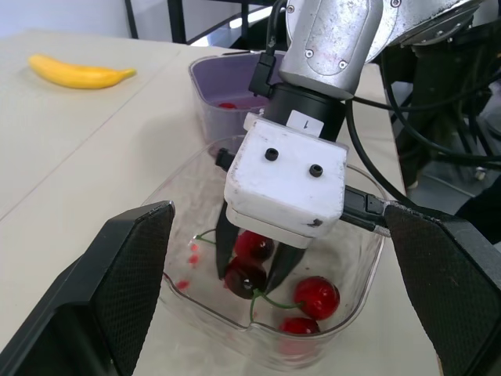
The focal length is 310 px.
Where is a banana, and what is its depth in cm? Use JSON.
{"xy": [73, 76], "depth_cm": 47.8}
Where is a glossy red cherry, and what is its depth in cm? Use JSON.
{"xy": [296, 325], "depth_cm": 20.1}
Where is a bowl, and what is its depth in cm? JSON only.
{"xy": [343, 256], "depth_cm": 27.0}
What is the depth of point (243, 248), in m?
0.242
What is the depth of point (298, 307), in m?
0.226
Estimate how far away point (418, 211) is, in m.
0.084
